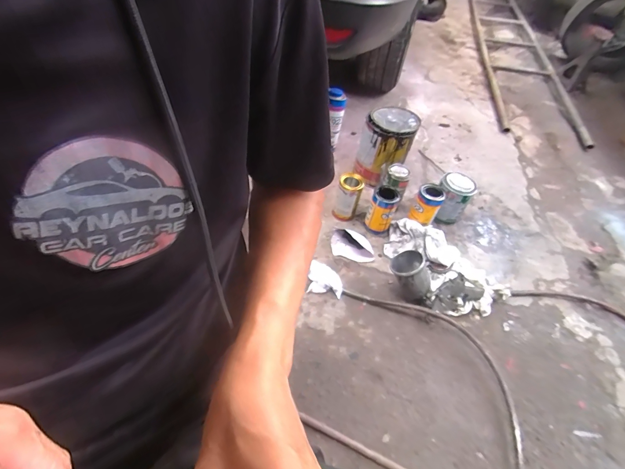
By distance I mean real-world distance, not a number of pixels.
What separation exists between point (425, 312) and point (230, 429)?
663mm

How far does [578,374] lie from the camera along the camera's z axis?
0.75 metres

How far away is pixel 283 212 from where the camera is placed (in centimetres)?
33.2

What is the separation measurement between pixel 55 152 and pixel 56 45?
44mm

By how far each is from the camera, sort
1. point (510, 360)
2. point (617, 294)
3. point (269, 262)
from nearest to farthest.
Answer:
point (269, 262), point (510, 360), point (617, 294)

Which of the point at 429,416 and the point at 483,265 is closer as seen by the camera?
the point at 429,416

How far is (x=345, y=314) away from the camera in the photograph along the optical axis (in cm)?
79.5

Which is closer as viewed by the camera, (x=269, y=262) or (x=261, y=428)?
(x=261, y=428)

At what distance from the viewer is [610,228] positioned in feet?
3.71

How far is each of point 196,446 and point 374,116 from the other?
940mm

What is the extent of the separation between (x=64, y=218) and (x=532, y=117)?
1911 millimetres

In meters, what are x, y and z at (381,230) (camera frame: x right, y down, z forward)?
(0.199, -0.012, 0.950)

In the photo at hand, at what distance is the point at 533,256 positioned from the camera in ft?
3.16

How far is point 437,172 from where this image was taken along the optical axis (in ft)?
3.94

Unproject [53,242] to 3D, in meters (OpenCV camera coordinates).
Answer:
(-0.133, 0.004, 0.166)

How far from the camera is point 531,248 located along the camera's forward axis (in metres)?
0.99

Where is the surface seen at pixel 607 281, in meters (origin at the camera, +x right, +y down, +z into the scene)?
(0.807, 0.128, 0.900)

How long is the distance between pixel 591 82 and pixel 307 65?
246.0 centimetres

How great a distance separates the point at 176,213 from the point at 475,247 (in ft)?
3.13

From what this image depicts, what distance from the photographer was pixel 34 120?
0.14 meters

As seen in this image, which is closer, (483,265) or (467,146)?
(483,265)

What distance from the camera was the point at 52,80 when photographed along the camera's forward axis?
13.8cm

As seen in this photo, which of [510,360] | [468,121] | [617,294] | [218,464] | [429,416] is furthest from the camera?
[468,121]
